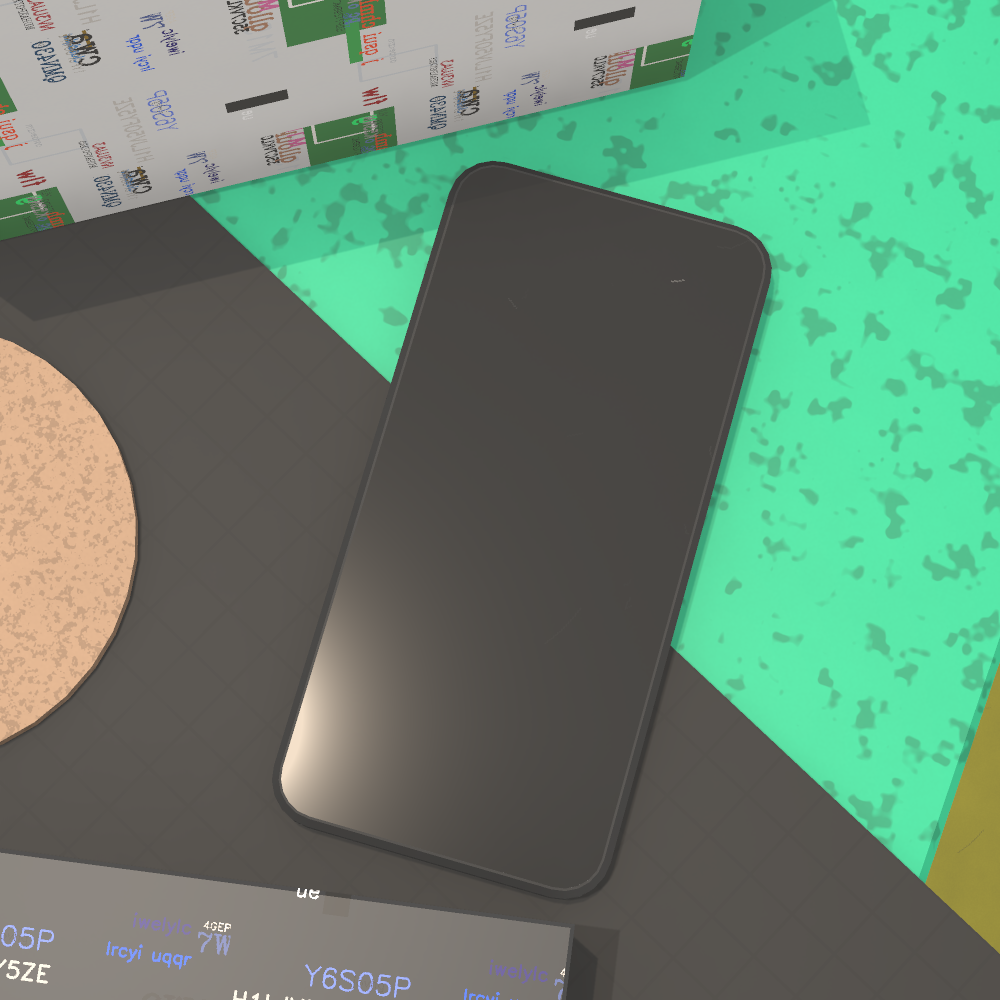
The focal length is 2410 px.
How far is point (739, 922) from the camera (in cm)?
49.8
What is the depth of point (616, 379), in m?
0.512
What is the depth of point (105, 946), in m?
0.455
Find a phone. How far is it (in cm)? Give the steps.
Position in the image: (524, 531)
Endpoints: (428, 862), (619, 194)
Apparent span = √((619 − 428)² + (862 − 194)²) = 695 px
True span ≈ 14.8 cm
Depth = focal length × true span ÷ apparent span = 2410 × 14.8 ÷ 695 = 51.3 cm
